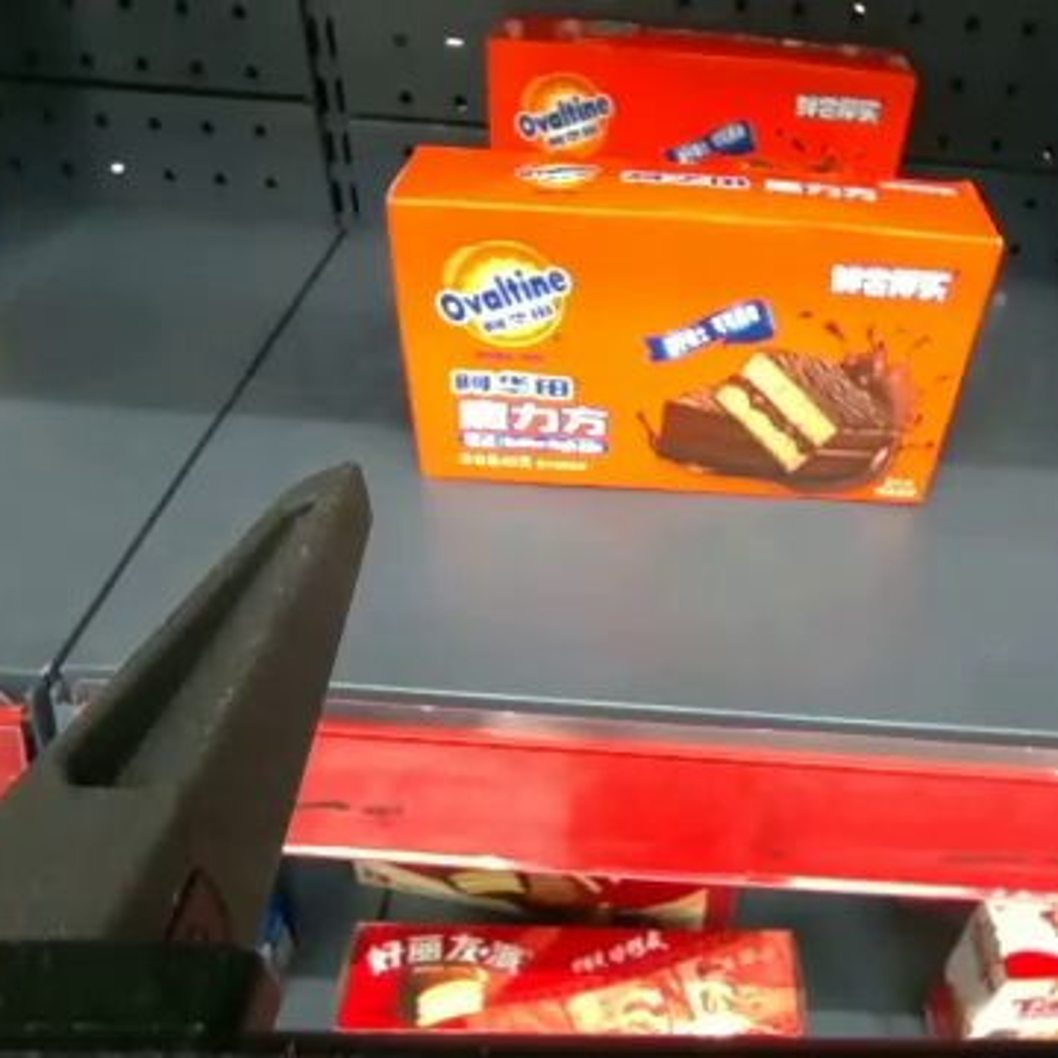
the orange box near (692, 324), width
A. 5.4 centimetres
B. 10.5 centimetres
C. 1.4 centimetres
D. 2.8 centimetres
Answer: B.
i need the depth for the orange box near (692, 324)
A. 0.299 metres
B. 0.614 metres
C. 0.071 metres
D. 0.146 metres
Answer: A.
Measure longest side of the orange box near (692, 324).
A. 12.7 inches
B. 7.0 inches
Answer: B.
